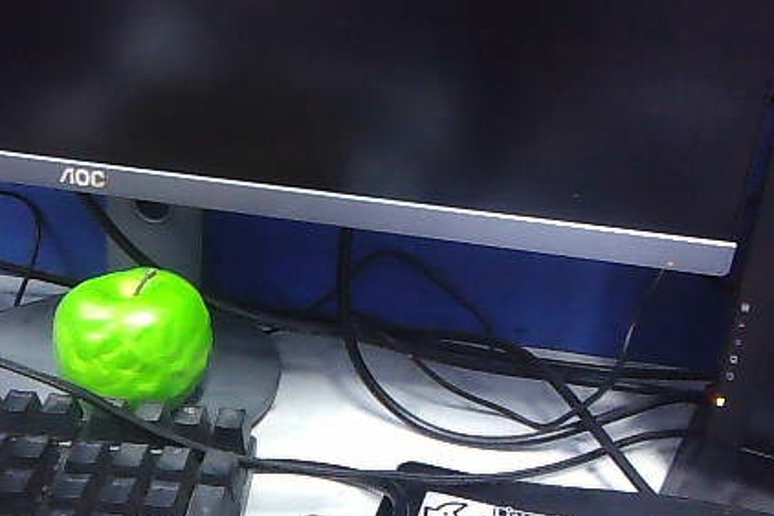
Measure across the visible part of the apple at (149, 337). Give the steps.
Actual size: about 8.0 cm
Opposite edges: (54, 337), (213, 337)
Size in pixels = 213 - 54 = 159 px
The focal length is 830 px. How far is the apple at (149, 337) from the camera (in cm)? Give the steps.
Depth = focal length * actual size / size in pixels = 830 * 8.0 / 159 = 41.8 cm
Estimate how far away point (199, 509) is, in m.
0.34
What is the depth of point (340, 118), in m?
0.39
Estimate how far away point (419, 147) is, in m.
0.39
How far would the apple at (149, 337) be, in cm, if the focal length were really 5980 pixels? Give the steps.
Depth = focal length * actual size / size in pixels = 5980 * 8.0 / 159 = 300.9 cm
